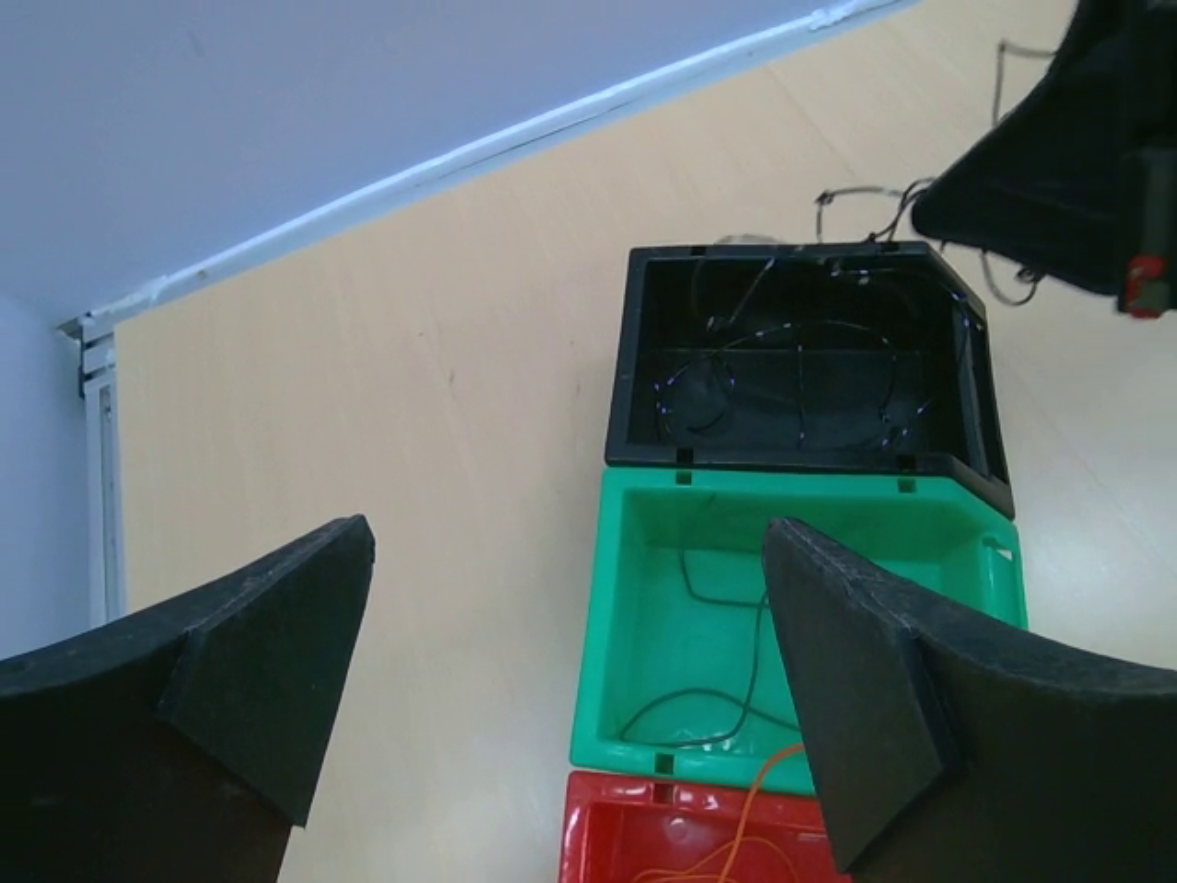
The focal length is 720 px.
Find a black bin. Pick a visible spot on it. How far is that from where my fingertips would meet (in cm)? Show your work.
Where the fingertips would meet: pixel (565, 530), depth ≈ 14.9 cm
Black bin: pixel (769, 357), depth ≈ 40.3 cm
Forward = object depth − fingertip depth = 40.3 − 14.9 = 25.4 cm
Right of the fingertips ≈ 10.4 cm
Down from the fingertips ≈ -6.9 cm
Total distance = √(forward² + right² + down²) = √(25.4² + 10.4² + (-6.9)²) = 28.3 cm
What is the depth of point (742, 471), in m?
0.30
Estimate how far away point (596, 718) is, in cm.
26.8
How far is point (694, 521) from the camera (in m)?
0.33
